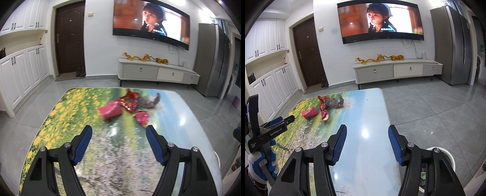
The photo places the pink packet at (310,112) at a depth of thirty-six centimetres.
The photo places the wrappers at (324,112) at a depth of thirty-four centimetres.
The photo places the grey bag at (335,103) at a depth of forty centimetres.
The photo places the TV cabinet at (395,71) at a depth of one hundred forty-three centimetres.
The photo places the spot at pixel (292,68) at a depth of one hundred seventy-six centimetres.
